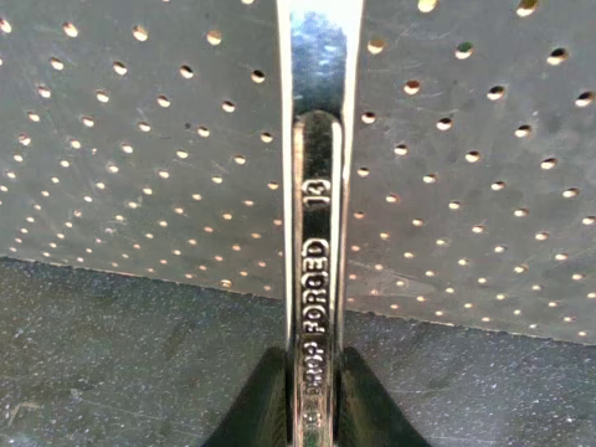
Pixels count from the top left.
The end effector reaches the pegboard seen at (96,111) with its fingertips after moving 9.1 centimeters left, 4.3 centimeters up and 9.2 centimeters forward.
